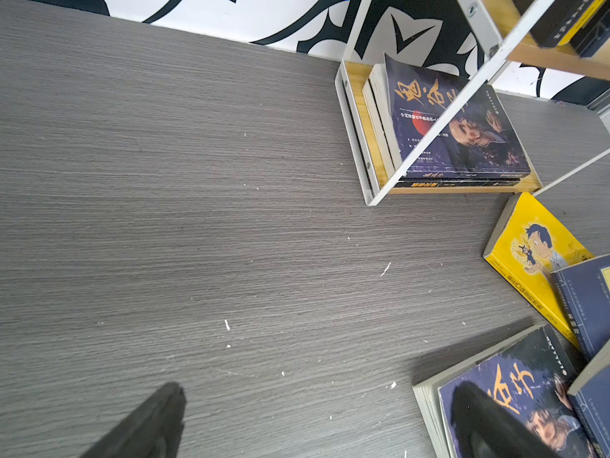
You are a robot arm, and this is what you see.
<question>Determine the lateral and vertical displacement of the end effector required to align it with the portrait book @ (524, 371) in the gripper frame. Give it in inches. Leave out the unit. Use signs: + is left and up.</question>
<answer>[-9.4, -7.1]</answer>
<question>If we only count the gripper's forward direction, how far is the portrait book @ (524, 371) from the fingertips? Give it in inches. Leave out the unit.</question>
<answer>6.2</answer>
